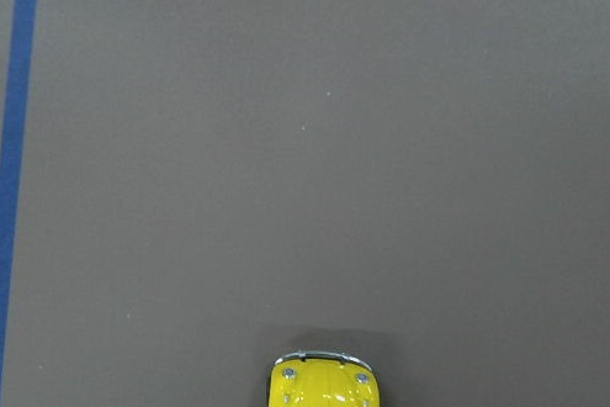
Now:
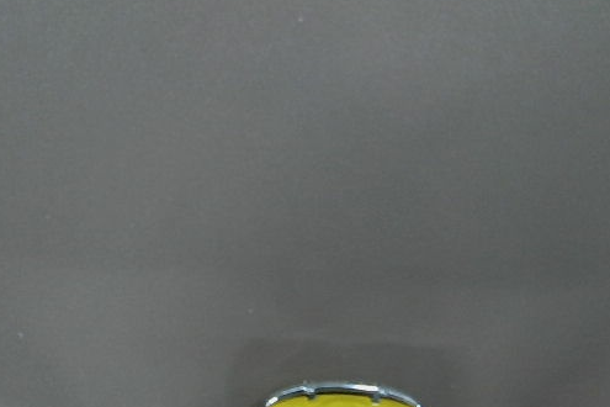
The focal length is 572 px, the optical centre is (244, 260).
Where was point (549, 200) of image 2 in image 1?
[464, 241]
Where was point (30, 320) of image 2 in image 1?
[133, 306]
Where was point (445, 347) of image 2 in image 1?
[393, 333]
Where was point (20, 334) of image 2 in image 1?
[127, 315]
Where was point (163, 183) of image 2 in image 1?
[217, 224]
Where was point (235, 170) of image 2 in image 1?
[262, 218]
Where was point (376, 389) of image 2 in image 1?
[343, 356]
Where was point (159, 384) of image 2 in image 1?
[210, 349]
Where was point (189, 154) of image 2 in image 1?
[233, 207]
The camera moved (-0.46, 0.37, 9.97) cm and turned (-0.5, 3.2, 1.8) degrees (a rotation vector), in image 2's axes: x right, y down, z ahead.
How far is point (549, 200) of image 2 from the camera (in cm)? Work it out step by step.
In image 1: (464, 241)
Lens distortion: small
Without the rotation = (464, 241) rotated by (0.5, -3.2, -1.8) degrees = (427, 230)
Parallax in x = 427 - 549 = -122 px
Pixels from centre = 427 - 244 = 183 px
Depth = (focal length * move right - pixels from centre * move ahead) / parallax = (572 * (-0.46) - 183 * 9.97) / (-122) = (-263.12 - 1824.51) / (-122) = -2087.63 / (-122) = 17.1 cm
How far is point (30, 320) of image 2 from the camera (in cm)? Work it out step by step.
In image 1: (133, 306)
Lens distortion: small
Without the rotation = (133, 306) rotated by (0.5, -3.2, -1.8) degrees = (101, 306)
Parallax in x = 101 - 30 = 71 px
Pixels from centre = 101 - 244 = -143 px
Depth = (focal length * move right - pixels from centre * move ahead) / parallax = (572 * (-0.46) - (-143) * 9.97) / 71 = (-263.12 - (-1425.71)) / 71 = 1162.59 / 71 = 16.4 cm
